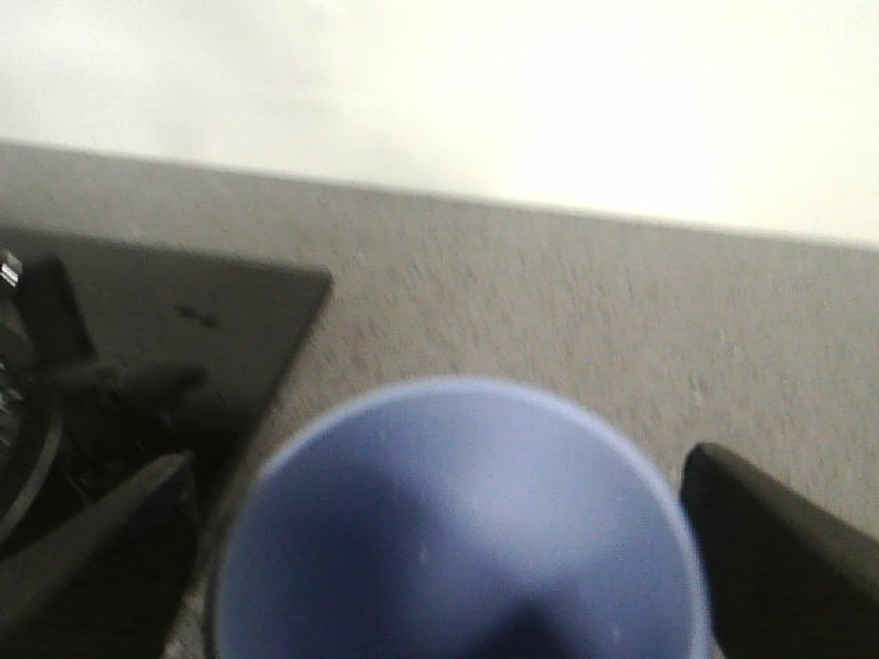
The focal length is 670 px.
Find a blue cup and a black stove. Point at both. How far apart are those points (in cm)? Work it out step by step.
Blue cup: pixel (453, 518), depth ≈ 12.9 cm
Black stove: pixel (144, 356), depth ≈ 29.2 cm
Difference across the image ≈ 13.3 cm
Depth difference = 29.2 - 12.9 = 16.3 cm
Total distance = √(difference across the image² + depth difference²) = √(13.3² + 16.3²) = 21.0 cm
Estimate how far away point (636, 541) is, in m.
0.113
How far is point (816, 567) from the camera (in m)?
0.075
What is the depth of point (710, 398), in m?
0.298
